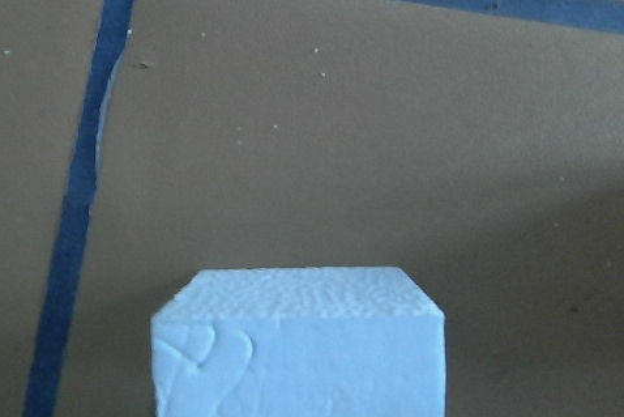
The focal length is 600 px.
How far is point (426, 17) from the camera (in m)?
0.183
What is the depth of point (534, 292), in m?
0.177
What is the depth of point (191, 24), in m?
0.187
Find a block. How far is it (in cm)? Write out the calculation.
Pixel: (280, 362)
Endpoints: (153, 363), (444, 363)
Span in the image = 444 - 153 = 291 px
True span ≈ 5.8 cm
Distance from the camera = focal length · true span / span in the image = 600 · 5.8 / 291 = 12.0 cm
